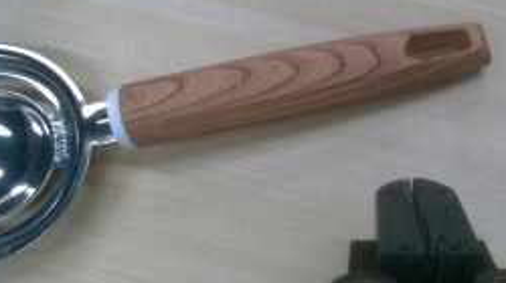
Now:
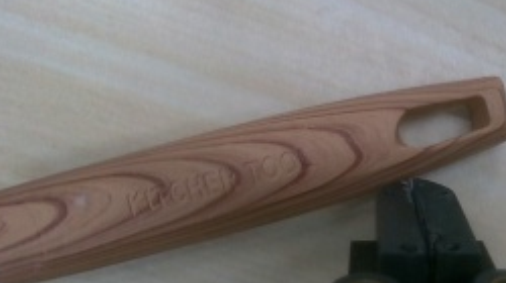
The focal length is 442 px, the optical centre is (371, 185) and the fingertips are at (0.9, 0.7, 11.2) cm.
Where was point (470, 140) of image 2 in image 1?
[458, 57]
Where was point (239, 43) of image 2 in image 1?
out of view
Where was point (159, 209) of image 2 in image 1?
[244, 87]
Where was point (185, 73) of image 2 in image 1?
[256, 14]
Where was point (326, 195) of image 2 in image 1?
[356, 88]
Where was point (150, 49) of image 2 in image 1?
[231, 0]
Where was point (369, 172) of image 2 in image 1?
[386, 73]
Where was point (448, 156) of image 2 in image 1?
[442, 69]
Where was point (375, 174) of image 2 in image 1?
[391, 75]
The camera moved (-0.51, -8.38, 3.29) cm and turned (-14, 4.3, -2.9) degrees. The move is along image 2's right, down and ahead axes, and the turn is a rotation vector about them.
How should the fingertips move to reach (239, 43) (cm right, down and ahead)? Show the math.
Same point in image 1: out of view, so can't triangulate
Depth by eye ~ 12.2 cm
Right of the camera = (x - centre x) * depth / focal length = (239 - 371) * 12.2 / 442 = -3.6 cm
Down from the camera = (y - centre y) * depth / focal length = (43 - 185) * 12.2 / 442 = -3.9 cm
Offset = (right, down, depth) - fingertips = (-3.6, -3.9, 12.2) - (0.9, 0.7, 11.2) = (-4.5, -4.6, 1.0) cm
If I closed now, would that point be between the fingertips? no
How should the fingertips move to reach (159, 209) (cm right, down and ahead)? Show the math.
Same point in image 1: (244, 87)
Lens distortion: small
Corrected for the turn = (244, 87) rotated by (14, -4.3, 2.9) degrees = (202, -48)
Shift in y = -48 - 209 = -257 px
Pixels from centre = -48 - 185 = -233 px
Depth = (focal length * move down - pixels from centre * move ahead) / shift = (442 * (-8.38) - (-233) * 3.29) / (-257) = (-3703.96 - (-766.57)) / (-257) = -2937.39 / (-257) = 11.4 cm
Right of the camera = (x - centre x) * depth / focal length = (159 - 371) * 11.4 / 442 = -5.5 cm
Down from the camera = (y - centre y) * depth / focal length = (209 - 185) * 11.4 / 442 = 0.6 cm
Offset = (right, down, depth) - fingertips = (-5.5, 0.6, 11.4) - (0.9, 0.7, 11.2) = (-6.4, -0.1, 0.2) cm
If I closed now, would that point be between the fingertips? no
